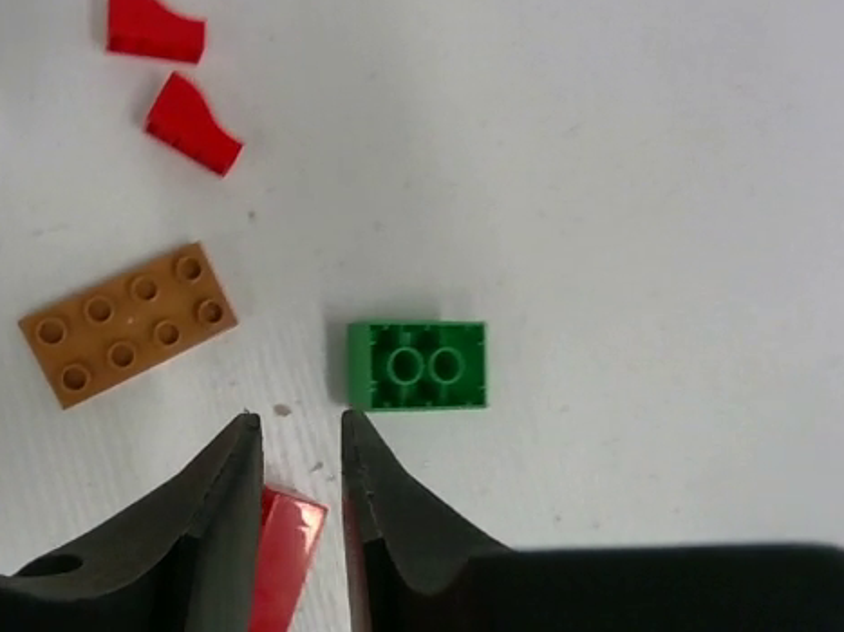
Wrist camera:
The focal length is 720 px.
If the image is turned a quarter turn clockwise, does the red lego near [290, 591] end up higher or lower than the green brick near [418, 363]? higher
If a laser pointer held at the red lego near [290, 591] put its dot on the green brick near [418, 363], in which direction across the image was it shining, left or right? right
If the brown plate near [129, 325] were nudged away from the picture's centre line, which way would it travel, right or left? left
